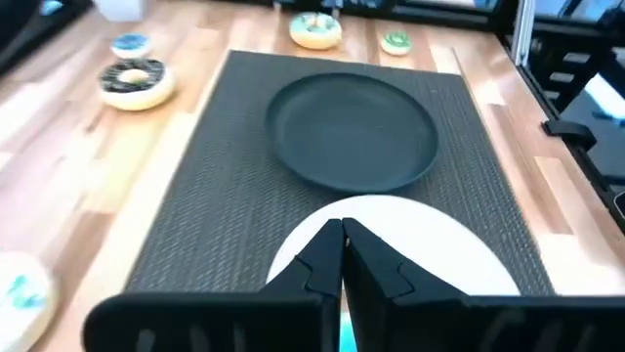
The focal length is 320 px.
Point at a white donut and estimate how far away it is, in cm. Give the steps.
Pixel: (315, 30)
Opposite edges: (290, 31), (341, 31)
Span in the image = 341 - 290 = 51 px
Real span ≈ 8.1 cm
Distance from the camera = focal length · real span / span in the image = 320 · 8.1 / 51 = 50.8 cm
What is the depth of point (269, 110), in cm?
35.3
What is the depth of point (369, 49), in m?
0.52
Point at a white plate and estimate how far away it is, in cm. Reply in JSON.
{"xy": [433, 240], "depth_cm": 28.2}
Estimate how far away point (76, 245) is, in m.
0.26
